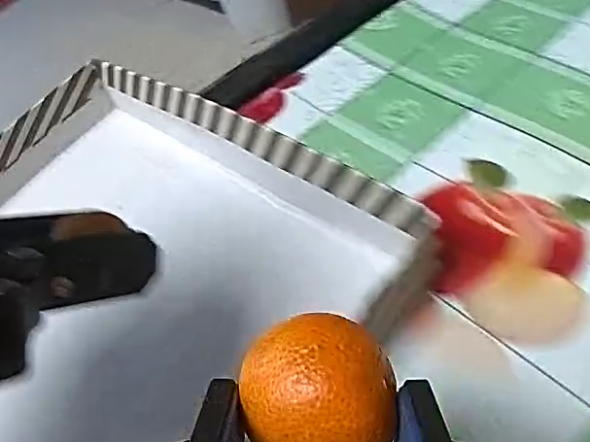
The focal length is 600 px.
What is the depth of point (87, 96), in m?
0.32
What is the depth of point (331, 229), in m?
0.25
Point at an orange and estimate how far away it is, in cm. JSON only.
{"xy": [316, 383], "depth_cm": 11.1}
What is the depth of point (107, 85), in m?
0.32
